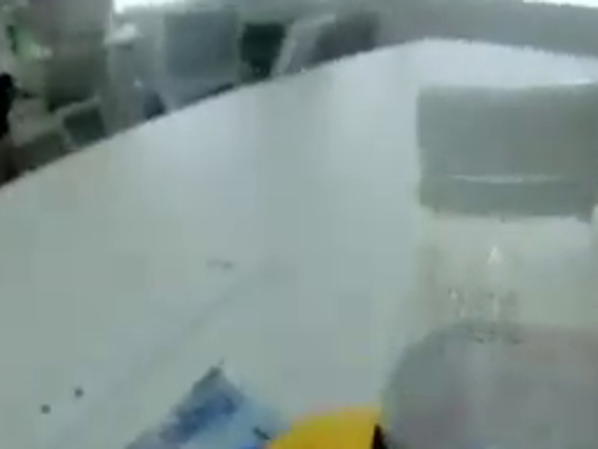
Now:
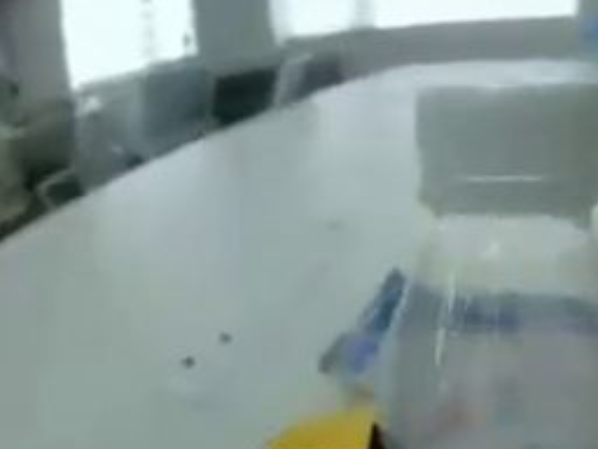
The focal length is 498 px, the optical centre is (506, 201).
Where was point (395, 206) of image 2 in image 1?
[296, 254]
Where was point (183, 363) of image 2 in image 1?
[46, 404]
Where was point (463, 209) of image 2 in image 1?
moved
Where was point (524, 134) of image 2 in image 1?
moved
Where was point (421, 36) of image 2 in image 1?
[462, 8]
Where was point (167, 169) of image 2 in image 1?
[139, 142]
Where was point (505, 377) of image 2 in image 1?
moved
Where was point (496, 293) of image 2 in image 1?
moved
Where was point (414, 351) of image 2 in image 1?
moved
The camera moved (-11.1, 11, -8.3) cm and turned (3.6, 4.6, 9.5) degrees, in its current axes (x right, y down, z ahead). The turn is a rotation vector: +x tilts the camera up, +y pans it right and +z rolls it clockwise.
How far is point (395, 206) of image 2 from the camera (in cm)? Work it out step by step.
Match in image 1: (296, 254)
Lens distortion: too large to triangulate
Estimated depth ≈ 51.3 cm
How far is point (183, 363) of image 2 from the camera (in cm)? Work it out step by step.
Match in image 1: (46, 404)
Lens distortion: too large to triangulate
Estimated depth ≈ 26.4 cm
